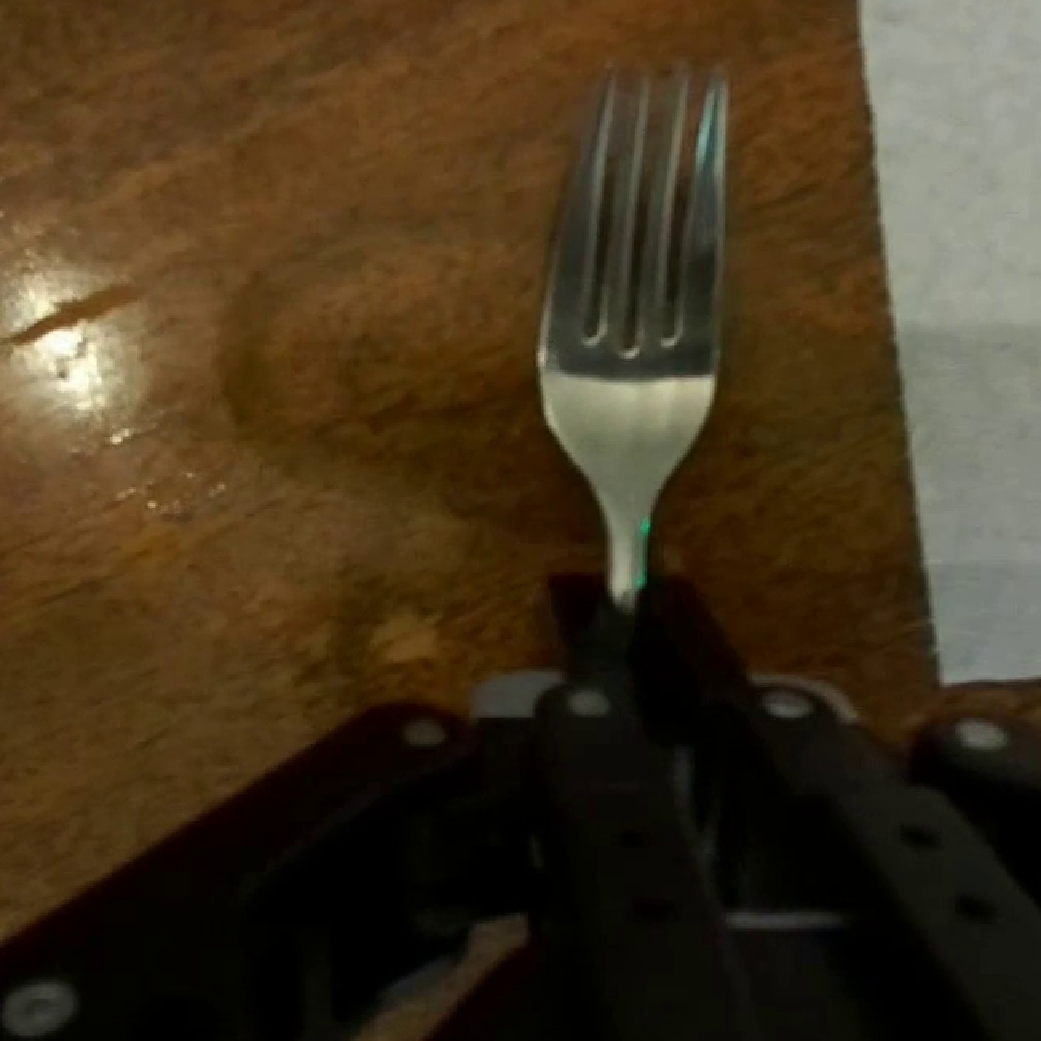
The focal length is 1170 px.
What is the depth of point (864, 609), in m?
0.175
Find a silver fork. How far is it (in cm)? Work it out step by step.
Pixel: (629, 313)
Opposite edges: (608, 583), (653, 82)
Span in pixels = √((653 - 608)² + (583 - 82)²) = 503 px
True span ≈ 7.0 cm
Distance from the camera = focal length × true span / span in pixels = 1170 × 7.0 / 503 = 16.3 cm
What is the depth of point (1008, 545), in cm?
17.2
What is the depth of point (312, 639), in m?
0.179
